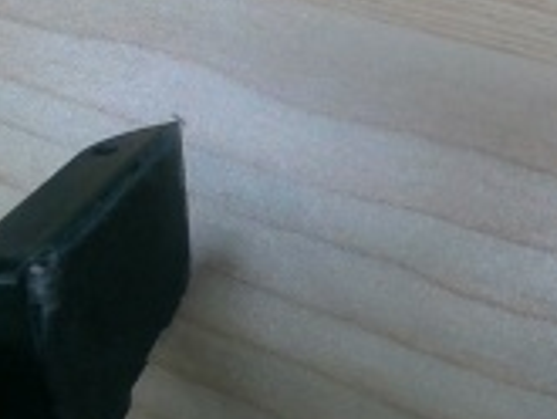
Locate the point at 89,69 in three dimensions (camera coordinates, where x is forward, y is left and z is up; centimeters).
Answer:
(12.4, 3.0, 2.3)

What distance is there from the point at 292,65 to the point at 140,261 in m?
0.049

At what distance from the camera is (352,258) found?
0.344 ft

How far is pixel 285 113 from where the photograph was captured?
115mm

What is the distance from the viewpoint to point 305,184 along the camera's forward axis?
110 mm

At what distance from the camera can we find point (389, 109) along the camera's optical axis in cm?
11.3

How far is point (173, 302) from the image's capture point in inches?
4.02

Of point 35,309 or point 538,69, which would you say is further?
point 538,69

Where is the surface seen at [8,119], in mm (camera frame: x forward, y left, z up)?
(122, 41, 14)

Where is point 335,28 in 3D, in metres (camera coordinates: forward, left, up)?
(0.120, -0.010, 0.030)

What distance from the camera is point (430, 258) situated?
0.103m

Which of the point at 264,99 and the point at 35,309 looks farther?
the point at 264,99

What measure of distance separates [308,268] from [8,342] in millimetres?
47

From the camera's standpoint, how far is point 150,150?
86 millimetres

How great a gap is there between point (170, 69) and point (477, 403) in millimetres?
70

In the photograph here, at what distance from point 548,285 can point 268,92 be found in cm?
5.2

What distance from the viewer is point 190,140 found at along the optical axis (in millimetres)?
116

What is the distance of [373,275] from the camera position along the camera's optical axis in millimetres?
103

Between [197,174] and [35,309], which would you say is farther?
[197,174]

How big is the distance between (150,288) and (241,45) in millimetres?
51

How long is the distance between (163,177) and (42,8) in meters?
0.059
